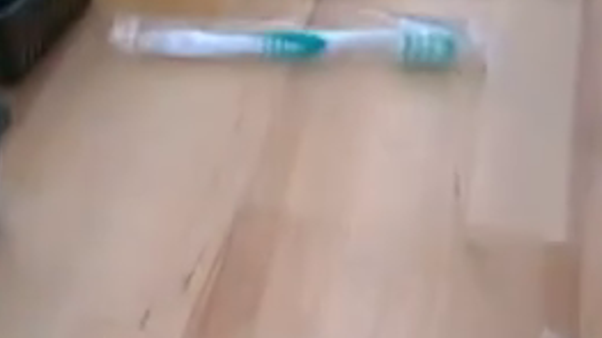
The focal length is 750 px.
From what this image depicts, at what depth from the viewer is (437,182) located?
13.50 inches

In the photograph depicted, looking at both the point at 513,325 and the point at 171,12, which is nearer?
the point at 513,325

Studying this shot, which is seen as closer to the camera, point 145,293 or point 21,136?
point 145,293

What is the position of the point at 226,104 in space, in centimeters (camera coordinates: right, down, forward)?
(-3.7, -3.0, 36.1)

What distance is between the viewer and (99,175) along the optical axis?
0.321m

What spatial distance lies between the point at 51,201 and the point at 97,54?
0.098 m

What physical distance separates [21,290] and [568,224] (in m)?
0.228

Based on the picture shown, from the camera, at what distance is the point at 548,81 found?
1.301ft

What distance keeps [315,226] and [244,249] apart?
0.032 metres

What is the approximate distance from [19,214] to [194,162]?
0.080 m

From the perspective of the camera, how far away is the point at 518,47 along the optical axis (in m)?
0.412

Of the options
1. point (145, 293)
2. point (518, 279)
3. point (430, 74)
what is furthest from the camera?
point (430, 74)

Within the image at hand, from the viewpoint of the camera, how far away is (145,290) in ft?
0.934

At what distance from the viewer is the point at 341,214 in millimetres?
324

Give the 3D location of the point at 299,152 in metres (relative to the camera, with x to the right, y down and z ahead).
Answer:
(-0.002, -0.007, 0.345)

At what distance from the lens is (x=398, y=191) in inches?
13.23

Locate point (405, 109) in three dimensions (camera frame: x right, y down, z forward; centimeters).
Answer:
(4.7, -2.7, 37.2)

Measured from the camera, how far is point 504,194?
13.48 inches

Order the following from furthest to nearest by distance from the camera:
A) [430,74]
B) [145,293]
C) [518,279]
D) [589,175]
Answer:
[430,74], [589,175], [518,279], [145,293]

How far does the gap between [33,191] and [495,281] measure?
7.67 inches

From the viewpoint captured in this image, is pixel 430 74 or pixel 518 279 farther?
pixel 430 74

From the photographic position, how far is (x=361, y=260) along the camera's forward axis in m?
0.308

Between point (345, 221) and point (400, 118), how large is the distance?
7.0 cm
